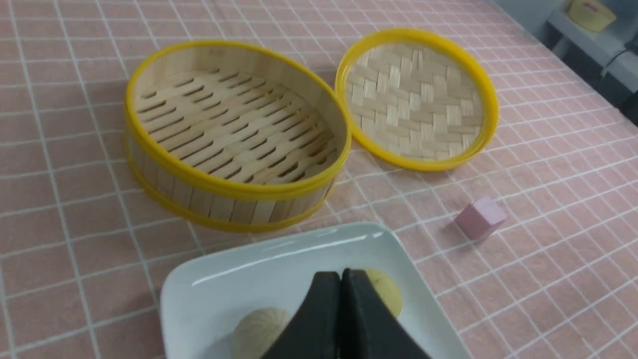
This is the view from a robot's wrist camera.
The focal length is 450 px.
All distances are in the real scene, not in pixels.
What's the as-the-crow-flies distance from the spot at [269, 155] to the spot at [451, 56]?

30.8 centimetres

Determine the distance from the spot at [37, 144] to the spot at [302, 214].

25.4 centimetres

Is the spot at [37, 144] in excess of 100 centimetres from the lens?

no

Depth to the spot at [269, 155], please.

46.7 centimetres

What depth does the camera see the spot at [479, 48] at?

87.7 centimetres

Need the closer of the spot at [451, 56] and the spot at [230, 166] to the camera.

the spot at [230, 166]

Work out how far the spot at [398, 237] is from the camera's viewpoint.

48.9 centimetres

